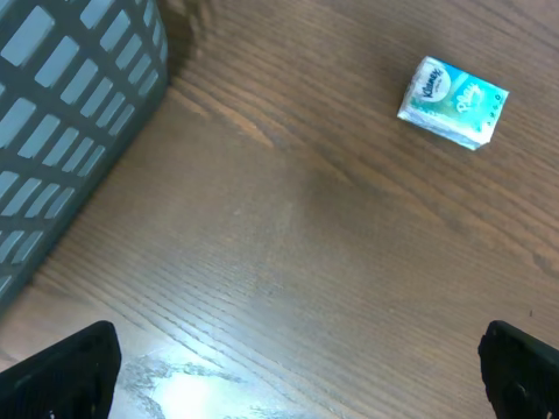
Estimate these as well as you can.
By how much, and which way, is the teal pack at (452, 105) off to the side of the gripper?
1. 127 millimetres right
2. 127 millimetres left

1

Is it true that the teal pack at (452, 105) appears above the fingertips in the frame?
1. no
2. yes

2

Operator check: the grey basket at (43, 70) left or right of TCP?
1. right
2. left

2

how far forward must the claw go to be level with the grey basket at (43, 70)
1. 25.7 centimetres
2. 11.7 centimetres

2

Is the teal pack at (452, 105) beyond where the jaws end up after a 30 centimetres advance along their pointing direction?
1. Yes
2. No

2

